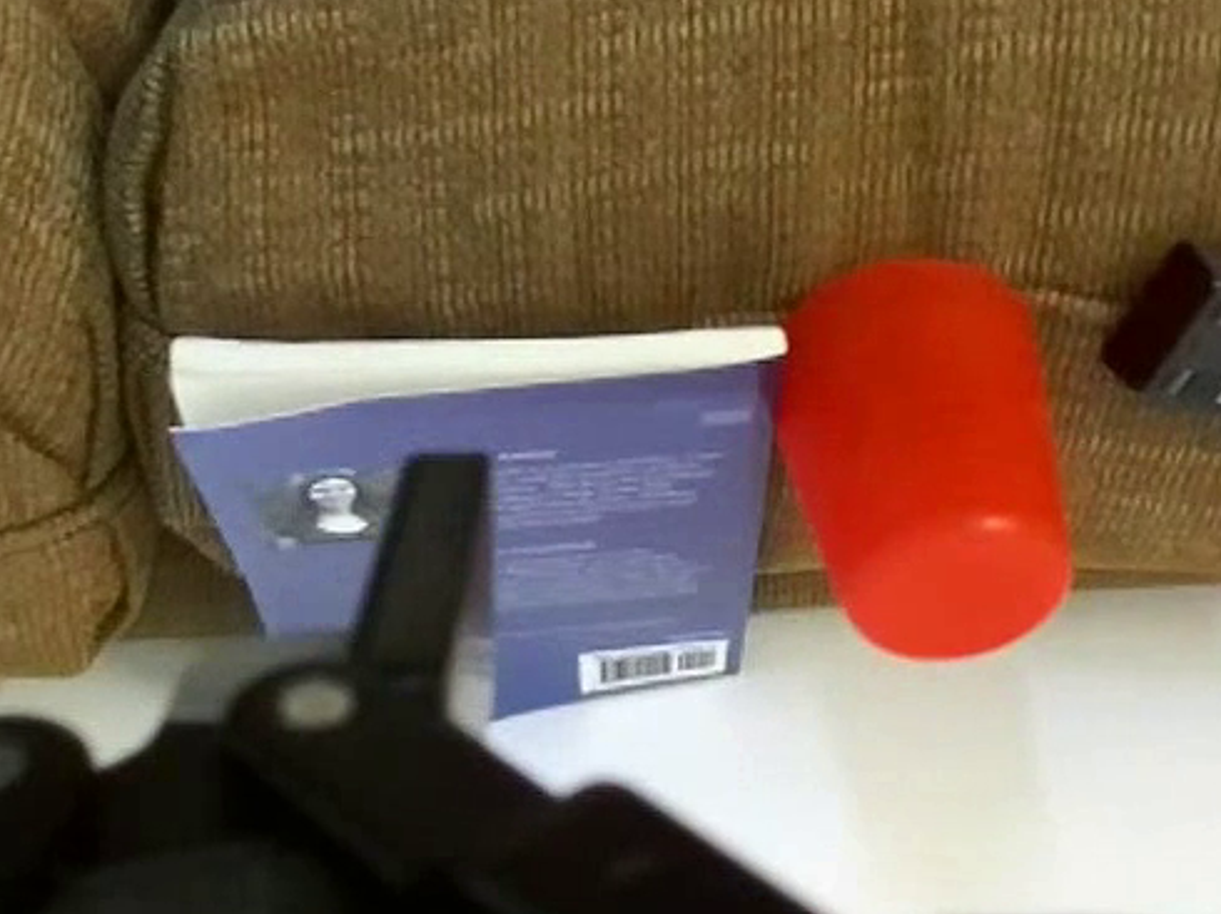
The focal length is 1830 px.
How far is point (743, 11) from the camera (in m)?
0.463
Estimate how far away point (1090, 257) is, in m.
0.493
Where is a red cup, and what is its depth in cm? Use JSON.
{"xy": [910, 414], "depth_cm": 45.6}
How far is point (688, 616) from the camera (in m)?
0.591
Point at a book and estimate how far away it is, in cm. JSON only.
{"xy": [611, 419], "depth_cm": 47.7}
